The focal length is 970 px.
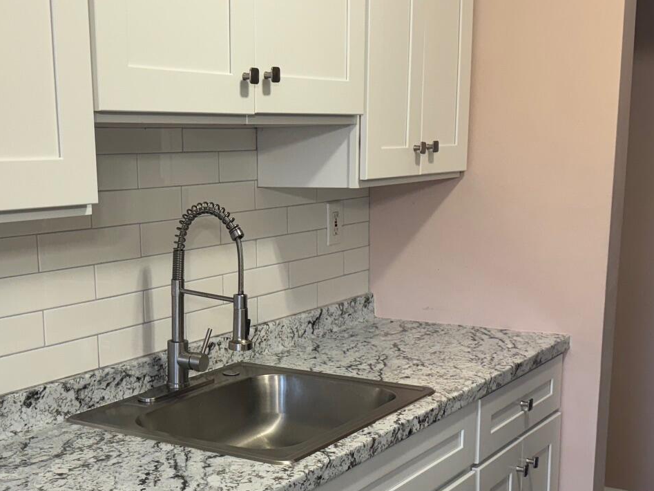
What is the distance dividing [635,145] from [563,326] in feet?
3.97

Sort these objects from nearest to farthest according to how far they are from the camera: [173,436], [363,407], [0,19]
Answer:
[0,19] → [173,436] → [363,407]

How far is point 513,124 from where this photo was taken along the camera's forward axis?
112 inches

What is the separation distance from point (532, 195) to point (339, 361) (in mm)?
788

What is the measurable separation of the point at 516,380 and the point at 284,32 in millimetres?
1071

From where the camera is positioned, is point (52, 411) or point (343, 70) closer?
point (52, 411)

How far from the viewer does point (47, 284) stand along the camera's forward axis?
75.2 inches

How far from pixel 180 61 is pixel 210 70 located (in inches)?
3.6

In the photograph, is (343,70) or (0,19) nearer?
(0,19)

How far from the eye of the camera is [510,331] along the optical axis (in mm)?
2875

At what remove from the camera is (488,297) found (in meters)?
2.92

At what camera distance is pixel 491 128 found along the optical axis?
2.89 meters

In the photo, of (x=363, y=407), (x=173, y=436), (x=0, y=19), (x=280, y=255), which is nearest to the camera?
(x=0, y=19)

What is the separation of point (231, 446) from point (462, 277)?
4.54 feet

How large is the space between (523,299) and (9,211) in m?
1.77

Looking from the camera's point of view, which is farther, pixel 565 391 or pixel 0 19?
pixel 565 391

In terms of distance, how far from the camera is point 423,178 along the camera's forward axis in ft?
9.00

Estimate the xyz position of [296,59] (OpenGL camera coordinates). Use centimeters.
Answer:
(-7, 39, -212)

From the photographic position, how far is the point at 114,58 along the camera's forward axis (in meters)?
1.64

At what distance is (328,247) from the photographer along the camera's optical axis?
287 cm

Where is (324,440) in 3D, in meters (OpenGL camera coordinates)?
(0.00, -0.36, -1.76)

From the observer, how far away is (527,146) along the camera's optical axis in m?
2.83

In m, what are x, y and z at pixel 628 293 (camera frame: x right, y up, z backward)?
(1.14, -0.19, -3.82)
